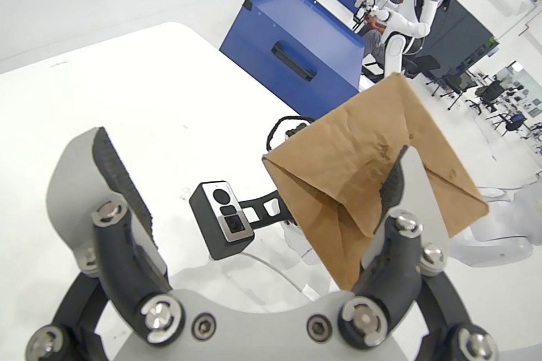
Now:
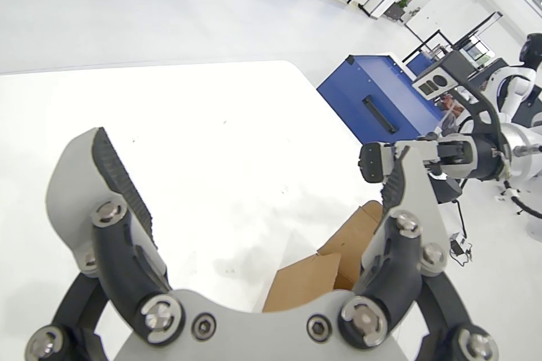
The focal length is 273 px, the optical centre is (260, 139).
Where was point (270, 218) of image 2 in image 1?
[169, 238]
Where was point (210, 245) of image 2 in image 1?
hidden
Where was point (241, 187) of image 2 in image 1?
hidden
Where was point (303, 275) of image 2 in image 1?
hidden
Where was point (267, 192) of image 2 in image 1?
[163, 205]
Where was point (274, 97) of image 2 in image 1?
[160, 75]
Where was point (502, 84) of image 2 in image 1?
out of view
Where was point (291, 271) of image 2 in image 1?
hidden
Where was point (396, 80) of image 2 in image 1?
[310, 14]
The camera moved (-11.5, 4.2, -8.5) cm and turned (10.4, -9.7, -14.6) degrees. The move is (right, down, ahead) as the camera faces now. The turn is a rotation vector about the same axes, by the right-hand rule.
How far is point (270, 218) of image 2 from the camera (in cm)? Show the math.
In image 1: (169, 238)
Lens distortion: small
With the camera's turn undone = (169, 238) rotated by (-10.4, 9.7, 14.6) degrees = (184, 269)
Parallax in x = 184 - 270 = -86 px
Pixels from centre = 184 - 260 = -76 px
Depth = (focal length · move right - pixels from centre · move ahead) / parallax = (273 · (-11.5) - (-76) · (-8.5)) / (-86) = (-3139.5 - 646) / (-86) = -3785.5 / (-86) = 44.0 cm
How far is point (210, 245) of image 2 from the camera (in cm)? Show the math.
In image 1: hidden, so can't triangulate
Depth ≈ 35.0 cm
